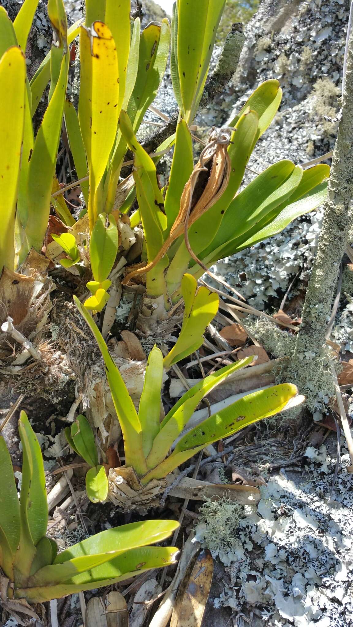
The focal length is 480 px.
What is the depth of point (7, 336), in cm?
35.7
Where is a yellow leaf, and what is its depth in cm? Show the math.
Location: (97, 105)
Edge pixels: (92, 229), (99, 22)
Size in pixels = √((99 - 92)² + (229 - 22)²) = 207 px
True size ≈ 14.5 cm
Depth = focal length × true size / size in pixels = 480 × 14.5 / 207 = 33.6 cm
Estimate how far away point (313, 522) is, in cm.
41.1
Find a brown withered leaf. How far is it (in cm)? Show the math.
Location: (197, 192)
Edge pixels: (125, 284), (230, 134)
Size in pixels = √((230 - 125)² + (284 - 134)²) = 183 px
True size ≈ 12.7 cm
Depth = focal length × true size / size in pixels = 480 × 12.7 / 183 = 33.3 cm
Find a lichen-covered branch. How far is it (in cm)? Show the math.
Location: (211, 86)
Edge pixels: (149, 152), (244, 35)
Size in pixels = √((244 - 149)² + (152 - 35)²) = 151 px
True size ≈ 16.5 cm
Depth = focal length × true size / size in pixels = 480 × 16.5 / 151 = 52.5 cm
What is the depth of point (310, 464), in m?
0.454
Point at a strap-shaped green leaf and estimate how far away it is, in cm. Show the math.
Location: (44, 162)
Edge pixels: (29, 246), (61, 0)
Size in pixels = √((61 - 29)² + (246 - 0)²) = 248 px
True size ≈ 18.5 cm
Depth = focal length × true size / size in pixels = 480 × 18.5 / 248 = 35.8 cm
